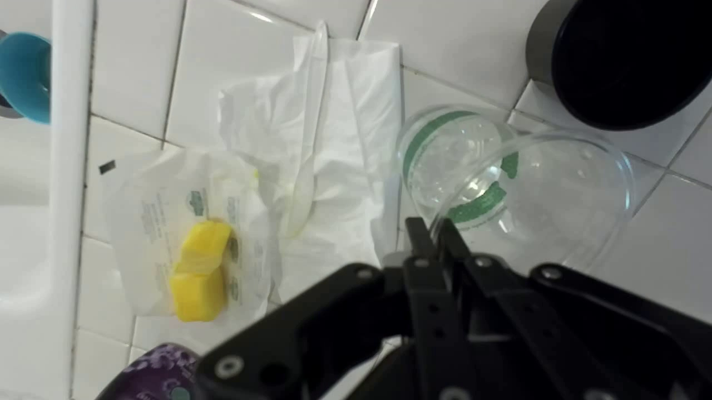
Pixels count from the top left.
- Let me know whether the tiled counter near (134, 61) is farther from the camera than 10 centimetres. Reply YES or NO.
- YES.
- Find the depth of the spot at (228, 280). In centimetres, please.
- ~34.4 centimetres.
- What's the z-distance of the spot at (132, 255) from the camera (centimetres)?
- ~31.2 centimetres.
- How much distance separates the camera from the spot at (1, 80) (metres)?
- ~0.432 metres.
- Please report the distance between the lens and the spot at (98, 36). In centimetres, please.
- ~27.9 centimetres.
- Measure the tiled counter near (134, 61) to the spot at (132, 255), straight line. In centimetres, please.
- ~14.3 centimetres.
